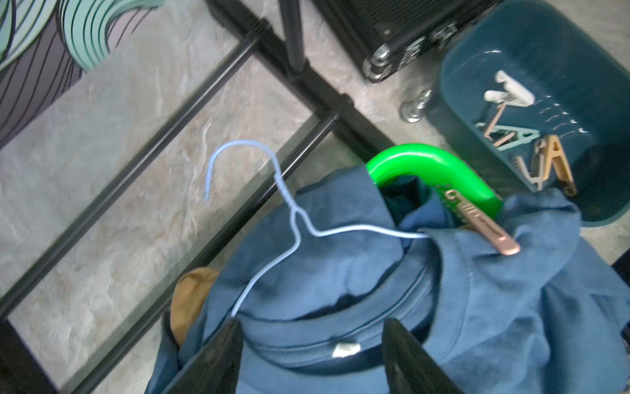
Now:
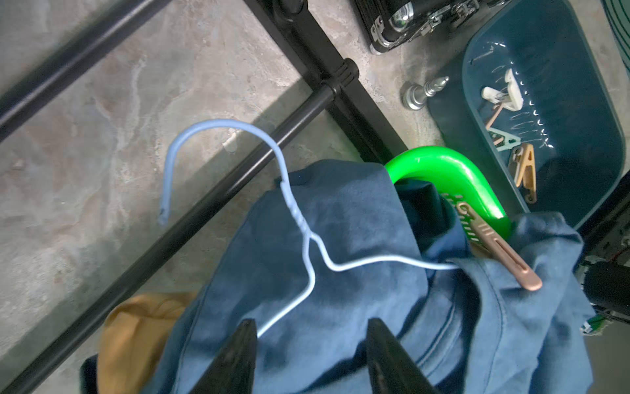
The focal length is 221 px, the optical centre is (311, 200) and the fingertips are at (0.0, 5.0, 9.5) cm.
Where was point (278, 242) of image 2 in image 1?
[284, 225]
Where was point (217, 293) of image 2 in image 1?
[239, 253]
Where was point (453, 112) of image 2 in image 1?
[446, 117]
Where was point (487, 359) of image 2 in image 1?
[456, 312]
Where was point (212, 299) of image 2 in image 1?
[235, 256]
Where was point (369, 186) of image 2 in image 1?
[350, 179]
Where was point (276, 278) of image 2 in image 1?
[277, 243]
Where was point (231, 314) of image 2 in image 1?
[247, 264]
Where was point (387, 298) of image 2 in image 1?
[358, 256]
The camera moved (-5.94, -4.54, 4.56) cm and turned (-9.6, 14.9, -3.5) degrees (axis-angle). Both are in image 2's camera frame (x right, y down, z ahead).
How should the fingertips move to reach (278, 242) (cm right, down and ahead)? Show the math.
Same point in image 1: (284, 225)
Lens distortion: small
Without the rotation = (284, 225) rotated by (9.6, -14.9, 3.5) degrees = (222, 184)
Parallax in y = 184 - 242 = -58 px
Pixels from centre = 184 - 200 = -16 px
Depth = (focal length * move down - pixels from centre * move ahead) / parallax = (221 * (-4.54) - (-16) * 4.56) / (-58) = (-1003.34 - (-72.96)) / (-58) = -930.38 / (-58) = 16.0 cm
Right of the camera: about -2.4 cm
Down from the camera: about 2.8 cm
Offset = (right, down, depth) - fingertips = (-2.4, 2.8, 16.0) - (0.0, 5.0, 9.5) = (-2.4, -2.2, 6.5) cm
Between the fingers? no
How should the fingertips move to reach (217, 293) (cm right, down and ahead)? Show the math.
Same point in image 1: (239, 253)
Lens distortion: small
Without the rotation = (239, 253) rotated by (9.6, -14.9, 3.5) degrees = (168, 212)
Parallax in y = 212 - 293 = -81 px
Pixels from centre = 212 - 200 = 12 px
Depth = (focal length * move down - pixels from centre * move ahead) / parallax = (221 * (-4.54) - 12 * 4.56) / (-81) = (-1003.34 - 54.72) / (-81) = -1058.06 / (-81) = 13.1 cm
Right of the camera: about -5.5 cm
Down from the camera: about 5.1 cm
Offset = (right, down, depth) - fingertips = (-5.5, 5.1, 13.1) - (0.0, 5.0, 9.5) = (-5.5, 0.1, 3.6) cm
Between the fingers? no
